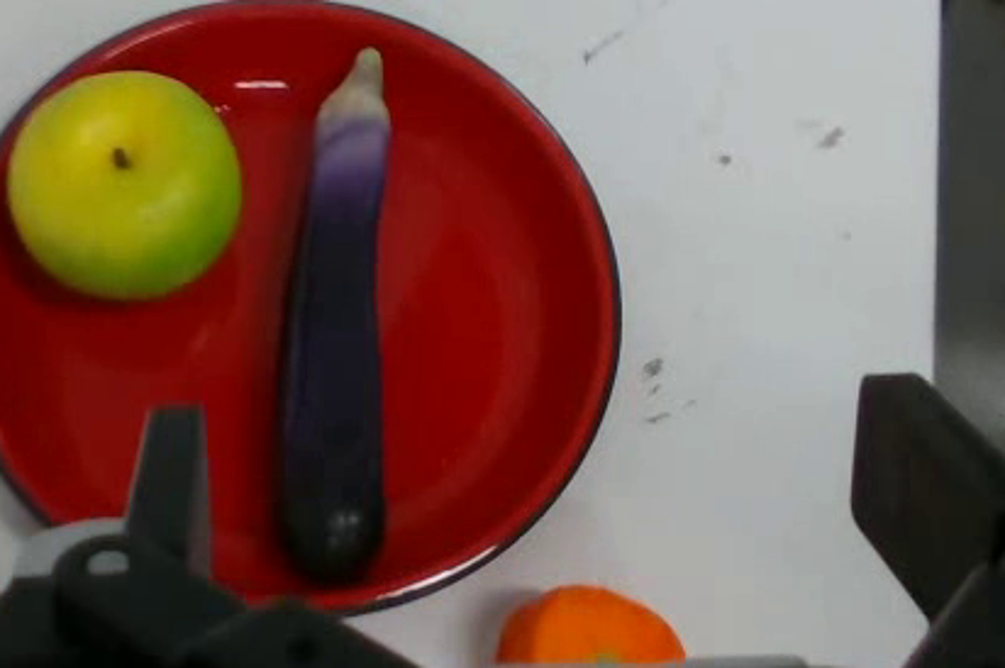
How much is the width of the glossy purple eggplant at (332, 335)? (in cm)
Something like 3.2 centimetres.
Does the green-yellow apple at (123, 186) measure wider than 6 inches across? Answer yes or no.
No
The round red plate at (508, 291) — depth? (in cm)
Somewhere near 56.0 centimetres.
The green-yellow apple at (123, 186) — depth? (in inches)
Depth: 19.9 inches.
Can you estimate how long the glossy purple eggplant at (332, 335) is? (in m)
I make the glossy purple eggplant at (332, 335) about 0.183 metres.
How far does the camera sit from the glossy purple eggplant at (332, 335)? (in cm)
Its depth is about 50.8 centimetres.
